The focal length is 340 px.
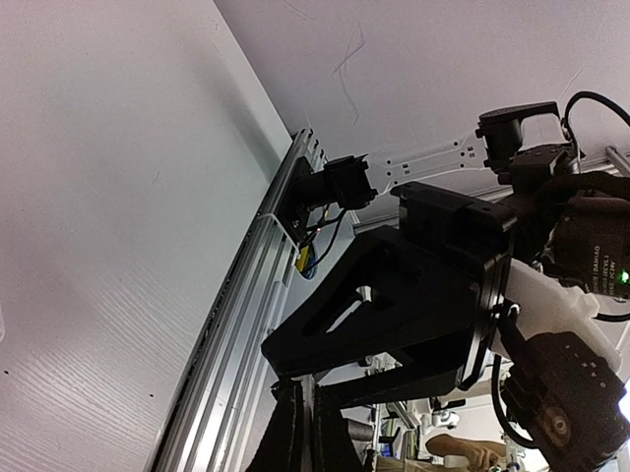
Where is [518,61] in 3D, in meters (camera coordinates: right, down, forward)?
(0.431, -0.344, 0.525)

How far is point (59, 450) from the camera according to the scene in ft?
0.55

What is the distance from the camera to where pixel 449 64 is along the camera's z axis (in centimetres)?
57.1

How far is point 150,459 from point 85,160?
284 millimetres

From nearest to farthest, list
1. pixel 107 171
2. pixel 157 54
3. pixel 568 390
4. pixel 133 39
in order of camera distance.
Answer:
pixel 568 390
pixel 107 171
pixel 133 39
pixel 157 54

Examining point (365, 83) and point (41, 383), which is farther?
point (365, 83)

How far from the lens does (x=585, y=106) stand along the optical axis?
1.748 ft

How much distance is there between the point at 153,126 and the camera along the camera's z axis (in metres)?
0.35

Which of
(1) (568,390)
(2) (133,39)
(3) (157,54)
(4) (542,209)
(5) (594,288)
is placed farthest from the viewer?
(3) (157,54)

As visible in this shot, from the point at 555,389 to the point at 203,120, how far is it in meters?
0.47

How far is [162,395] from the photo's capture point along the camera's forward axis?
276 mm

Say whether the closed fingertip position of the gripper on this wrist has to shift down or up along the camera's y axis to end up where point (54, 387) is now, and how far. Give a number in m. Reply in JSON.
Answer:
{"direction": "down", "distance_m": 0.067}

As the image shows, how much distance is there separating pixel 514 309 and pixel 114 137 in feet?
1.18

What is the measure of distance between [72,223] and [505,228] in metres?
0.30

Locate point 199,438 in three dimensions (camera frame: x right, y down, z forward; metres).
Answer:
(-0.108, 0.210, 0.284)

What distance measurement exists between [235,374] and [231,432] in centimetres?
7.0

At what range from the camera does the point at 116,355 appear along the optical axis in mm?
247

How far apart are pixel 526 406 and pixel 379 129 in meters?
0.67

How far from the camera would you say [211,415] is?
0.31 m

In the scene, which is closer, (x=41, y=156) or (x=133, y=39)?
(x=41, y=156)

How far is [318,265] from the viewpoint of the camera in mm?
629

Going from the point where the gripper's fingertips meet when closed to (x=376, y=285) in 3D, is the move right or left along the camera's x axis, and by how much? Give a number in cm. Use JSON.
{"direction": "right", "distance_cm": 3.1}

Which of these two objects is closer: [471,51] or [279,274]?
[279,274]

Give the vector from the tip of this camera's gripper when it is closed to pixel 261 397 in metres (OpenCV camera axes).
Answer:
(-0.056, 0.157, 0.292)

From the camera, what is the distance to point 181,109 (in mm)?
400

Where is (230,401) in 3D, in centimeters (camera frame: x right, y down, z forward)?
(-8.5, 19.3, 34.0)

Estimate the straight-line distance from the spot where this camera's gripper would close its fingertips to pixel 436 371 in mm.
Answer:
65
